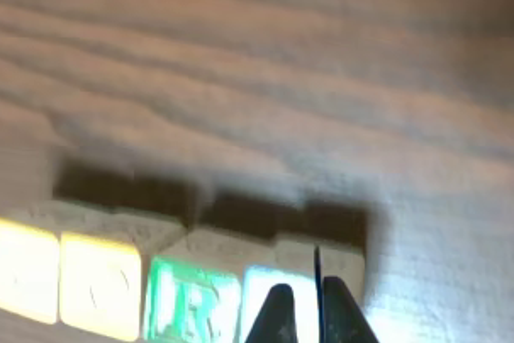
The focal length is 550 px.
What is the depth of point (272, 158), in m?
0.184
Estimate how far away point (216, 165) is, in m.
0.190
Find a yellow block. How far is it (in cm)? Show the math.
Pixel: (102, 262)
Opposite edges: (99, 332), (102, 237)
Size in pixels = sqrt((102 - 99)^2 + (332 - 237)^2) = 95 px
Physical size ≈ 3.1 cm
Distance from the camera = focal length * physical size / size in pixels = 550 * 3.1 / 95 = 17.9 cm
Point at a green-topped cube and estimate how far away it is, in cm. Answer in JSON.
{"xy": [192, 294], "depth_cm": 16.4}
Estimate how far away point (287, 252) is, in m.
0.179
